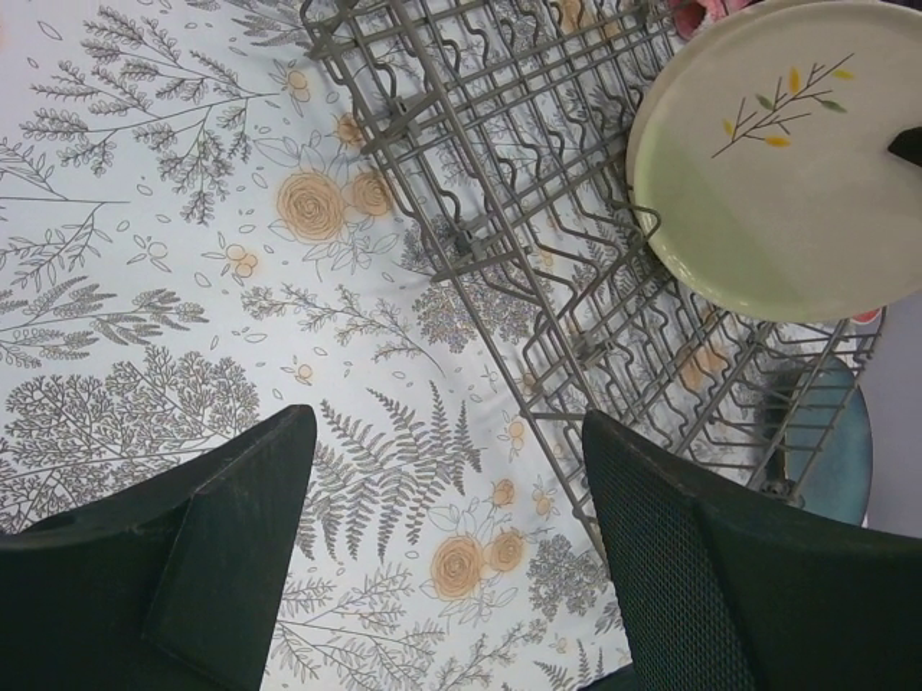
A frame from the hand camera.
**Question:** From the wrist camera view, how far is the cream plate at (770, 176) from the fingertips (cm)? Roughly is fine. Return JSON.
**Answer:** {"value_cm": 35}

**Question:** Am I to the right of the rack at (494, 107), meaning I should slide left? Return JSON.
**Answer:** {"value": false}

**Question:** How far does the hand have to reach forward to get level with the rack at (494, 107) (cm)? Roughly is fine. Return JSON.
**Answer:** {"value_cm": 30}

